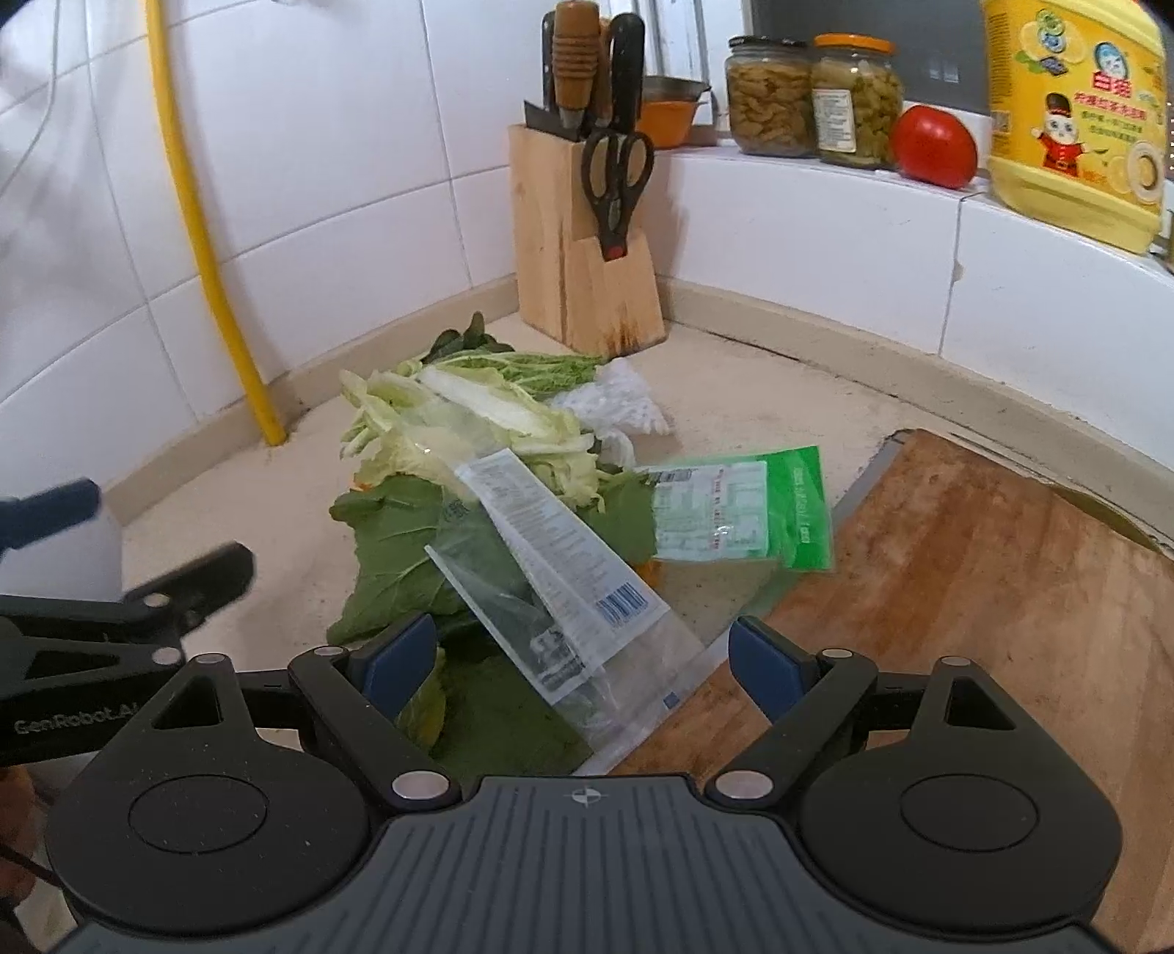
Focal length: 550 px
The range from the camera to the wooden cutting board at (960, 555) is 0.226 m.
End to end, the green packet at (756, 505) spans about 0.081 m.
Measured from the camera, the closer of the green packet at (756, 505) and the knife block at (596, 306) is the green packet.
